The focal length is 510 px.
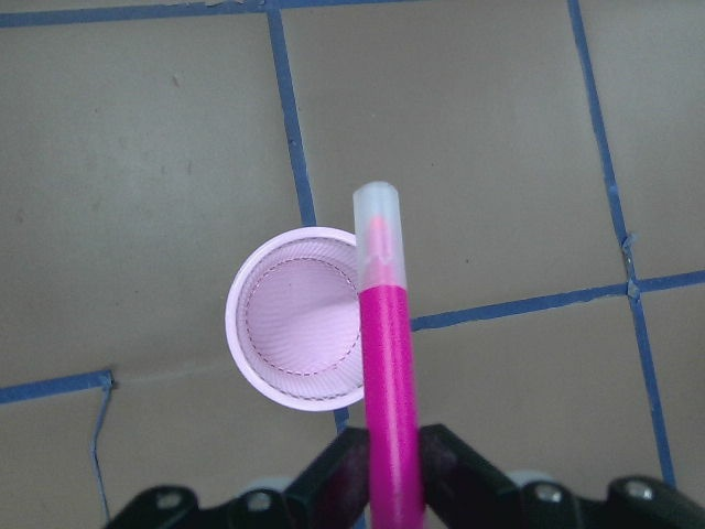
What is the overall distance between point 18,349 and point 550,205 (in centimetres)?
37.9

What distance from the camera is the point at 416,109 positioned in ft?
1.242

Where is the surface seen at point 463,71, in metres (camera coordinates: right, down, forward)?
(0.082, -0.147, 0.388)

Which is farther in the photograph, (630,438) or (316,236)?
(630,438)

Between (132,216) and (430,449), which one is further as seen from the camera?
(132,216)

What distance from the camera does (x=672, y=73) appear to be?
0.422m

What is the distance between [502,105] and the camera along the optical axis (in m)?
0.391

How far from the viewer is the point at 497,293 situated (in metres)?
0.377

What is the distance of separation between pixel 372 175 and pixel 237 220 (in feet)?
0.331

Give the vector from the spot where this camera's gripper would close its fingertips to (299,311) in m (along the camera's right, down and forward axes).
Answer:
(-0.049, -0.026, 0.183)

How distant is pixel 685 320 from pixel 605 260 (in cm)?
8.3

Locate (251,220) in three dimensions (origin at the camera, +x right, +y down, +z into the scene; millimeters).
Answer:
(-70, -30, 350)

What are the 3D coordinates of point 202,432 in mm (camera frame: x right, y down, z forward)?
(-99, 109, 332)

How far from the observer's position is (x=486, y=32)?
0.395 m

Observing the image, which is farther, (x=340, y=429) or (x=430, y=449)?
(x=340, y=429)

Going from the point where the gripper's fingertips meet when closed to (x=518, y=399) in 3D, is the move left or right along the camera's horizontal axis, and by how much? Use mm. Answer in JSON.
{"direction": "right", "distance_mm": 107}

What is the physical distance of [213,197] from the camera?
34.7cm

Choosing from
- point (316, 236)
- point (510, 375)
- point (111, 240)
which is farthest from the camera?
point (510, 375)

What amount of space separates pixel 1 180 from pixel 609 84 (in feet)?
1.466

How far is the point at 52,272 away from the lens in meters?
0.325

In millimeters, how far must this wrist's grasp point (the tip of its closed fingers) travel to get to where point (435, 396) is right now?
209

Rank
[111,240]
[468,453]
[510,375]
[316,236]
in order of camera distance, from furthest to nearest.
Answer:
[510,375] > [111,240] > [316,236] > [468,453]

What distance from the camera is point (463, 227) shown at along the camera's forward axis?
377mm

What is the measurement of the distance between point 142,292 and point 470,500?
0.910 ft

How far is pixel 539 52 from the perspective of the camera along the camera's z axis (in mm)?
401

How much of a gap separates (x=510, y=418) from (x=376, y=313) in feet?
0.843

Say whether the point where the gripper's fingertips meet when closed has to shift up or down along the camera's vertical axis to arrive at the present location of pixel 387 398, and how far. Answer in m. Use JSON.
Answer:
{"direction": "up", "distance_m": 0.020}
